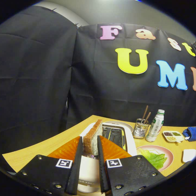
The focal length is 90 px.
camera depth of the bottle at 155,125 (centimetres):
35.7
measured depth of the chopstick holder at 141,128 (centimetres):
43.3
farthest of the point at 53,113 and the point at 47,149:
point at 53,113
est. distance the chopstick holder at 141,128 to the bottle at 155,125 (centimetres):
9.8
